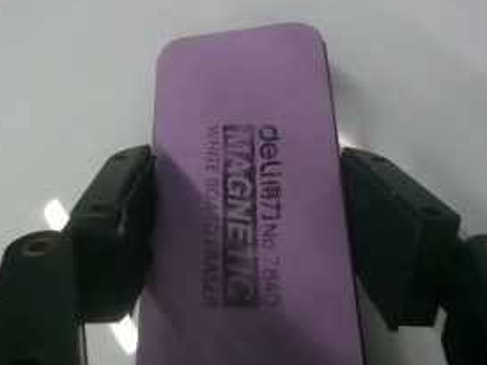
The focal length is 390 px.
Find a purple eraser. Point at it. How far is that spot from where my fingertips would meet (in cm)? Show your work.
Where the fingertips would meet: at (237, 179), depth ≈ 11.2 cm
Purple eraser: at (247, 307), depth ≈ 7.8 cm
Ahead = object depth - fingertip depth = 7.8 - 11.2 = -3.4 cm
Right of the fingertips ≈ -0.1 cm
Down from the fingertips ≈ 2.4 cm
Distance = sqrt(ahead^2 + right^2 + down^2) = sqrt((-3.4)^2 + (-0.1)^2 + 2.4^2) = 4.2 cm
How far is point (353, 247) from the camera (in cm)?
8.4
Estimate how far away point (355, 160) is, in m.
0.09
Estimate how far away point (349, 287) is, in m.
0.08
